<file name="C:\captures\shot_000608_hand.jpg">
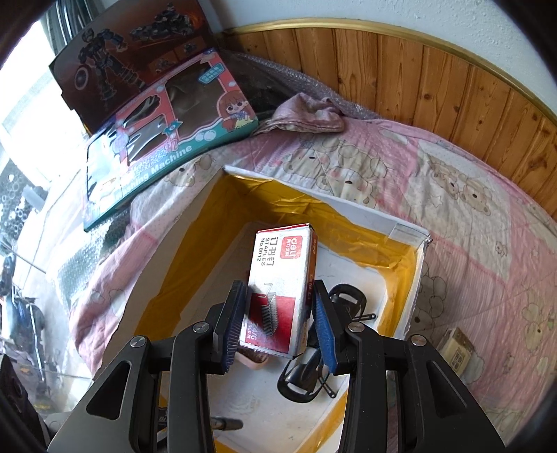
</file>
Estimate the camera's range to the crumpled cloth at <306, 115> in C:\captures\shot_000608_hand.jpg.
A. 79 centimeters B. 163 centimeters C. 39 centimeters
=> C
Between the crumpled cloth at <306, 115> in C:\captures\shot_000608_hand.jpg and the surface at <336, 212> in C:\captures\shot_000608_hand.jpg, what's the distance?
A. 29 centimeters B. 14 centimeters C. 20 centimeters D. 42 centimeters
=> A
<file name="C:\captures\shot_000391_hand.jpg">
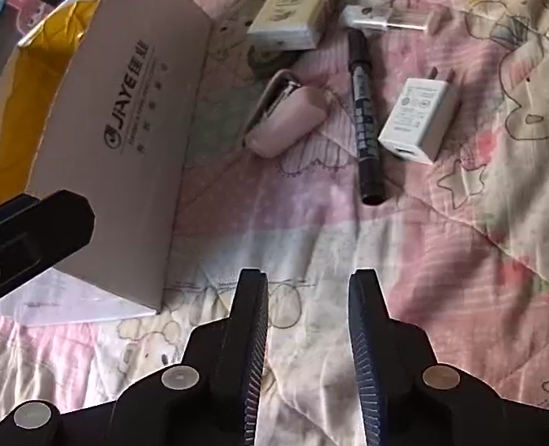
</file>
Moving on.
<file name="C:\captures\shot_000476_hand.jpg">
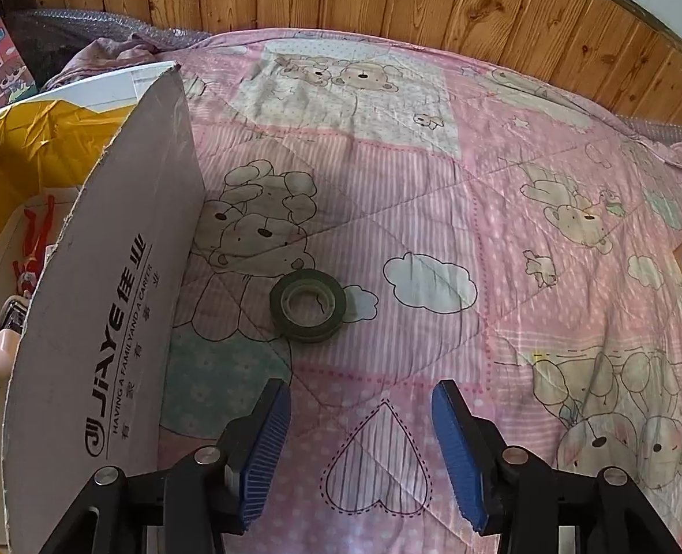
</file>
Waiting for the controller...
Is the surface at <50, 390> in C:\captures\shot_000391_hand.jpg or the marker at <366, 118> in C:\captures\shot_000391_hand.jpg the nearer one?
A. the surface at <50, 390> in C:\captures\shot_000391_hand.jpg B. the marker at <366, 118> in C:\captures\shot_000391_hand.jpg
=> B
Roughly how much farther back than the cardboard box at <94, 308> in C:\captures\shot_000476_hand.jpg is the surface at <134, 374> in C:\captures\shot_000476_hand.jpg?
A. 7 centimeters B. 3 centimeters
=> B
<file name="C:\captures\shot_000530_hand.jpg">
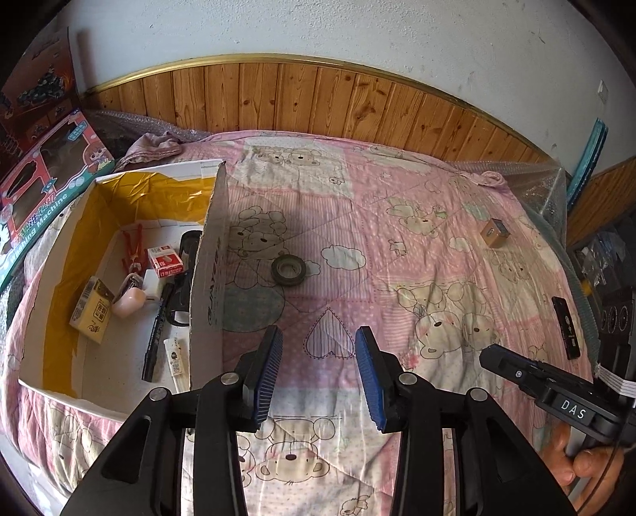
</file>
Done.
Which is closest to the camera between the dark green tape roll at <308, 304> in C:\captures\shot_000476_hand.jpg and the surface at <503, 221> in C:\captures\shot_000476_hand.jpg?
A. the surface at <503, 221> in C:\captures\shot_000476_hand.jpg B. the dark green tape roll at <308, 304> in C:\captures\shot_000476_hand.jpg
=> B
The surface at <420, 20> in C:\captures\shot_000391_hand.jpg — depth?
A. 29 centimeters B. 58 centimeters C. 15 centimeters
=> A
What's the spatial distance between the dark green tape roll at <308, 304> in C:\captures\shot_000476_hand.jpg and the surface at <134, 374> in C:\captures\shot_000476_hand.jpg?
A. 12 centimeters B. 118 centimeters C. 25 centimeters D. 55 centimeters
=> A
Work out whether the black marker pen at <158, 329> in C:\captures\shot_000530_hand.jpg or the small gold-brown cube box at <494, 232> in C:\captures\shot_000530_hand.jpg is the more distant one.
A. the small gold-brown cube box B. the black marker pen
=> A
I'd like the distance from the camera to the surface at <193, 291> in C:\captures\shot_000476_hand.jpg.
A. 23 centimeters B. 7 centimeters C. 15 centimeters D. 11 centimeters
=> A
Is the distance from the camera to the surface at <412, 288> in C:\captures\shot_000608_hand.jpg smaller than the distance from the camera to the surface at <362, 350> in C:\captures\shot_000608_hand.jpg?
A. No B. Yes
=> A
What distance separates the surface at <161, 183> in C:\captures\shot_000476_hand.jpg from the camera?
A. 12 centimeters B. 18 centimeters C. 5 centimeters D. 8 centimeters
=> B
